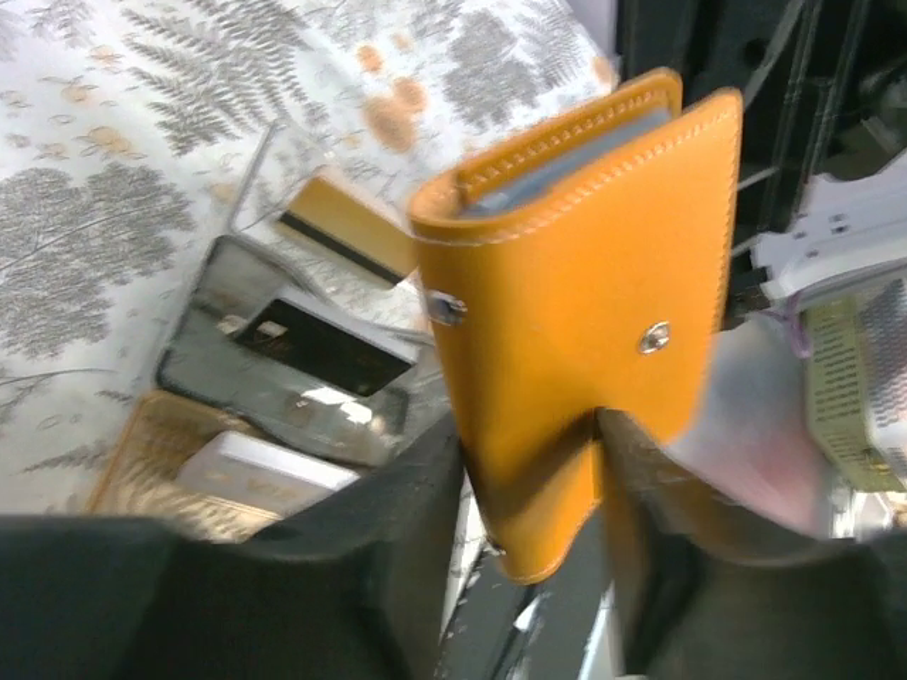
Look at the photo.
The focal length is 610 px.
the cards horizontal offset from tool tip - 12 cm to the left
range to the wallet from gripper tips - 4 cm
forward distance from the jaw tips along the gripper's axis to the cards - 21 cm
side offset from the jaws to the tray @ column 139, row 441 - 19 cm to the left
